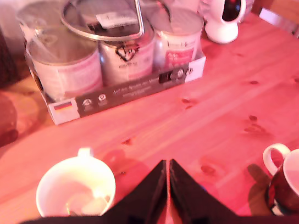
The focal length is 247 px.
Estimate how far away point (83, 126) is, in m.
0.425
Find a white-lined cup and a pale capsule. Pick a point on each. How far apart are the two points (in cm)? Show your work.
White-lined cup: pixel (76, 192), depth ≈ 33.7 cm
Pale capsule: pixel (91, 203), depth ≈ 33.3 cm
Gap in the image plane ≈ 2.4 cm
Depth gap = 33.7 − 33.3 = 0.4 cm
Distance = √(gap in the image plane² + depth gap²) = √(2.4² + 0.4²) = 2.4 cm
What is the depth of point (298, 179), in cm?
34.0
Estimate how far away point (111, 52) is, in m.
0.387
